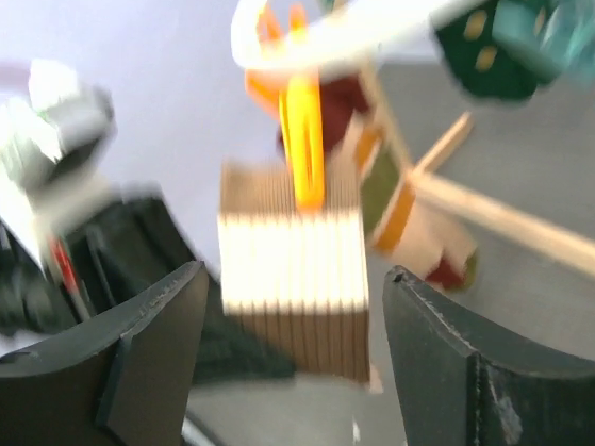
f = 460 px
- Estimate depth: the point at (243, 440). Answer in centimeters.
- around 55.3 centimeters
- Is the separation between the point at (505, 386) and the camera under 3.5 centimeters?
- no
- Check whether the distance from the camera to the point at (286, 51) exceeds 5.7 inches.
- yes
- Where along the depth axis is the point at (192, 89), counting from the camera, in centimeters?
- around 71.2 centimeters
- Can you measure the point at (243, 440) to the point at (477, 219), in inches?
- around 15.6 inches
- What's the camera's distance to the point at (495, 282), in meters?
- around 0.525 meters
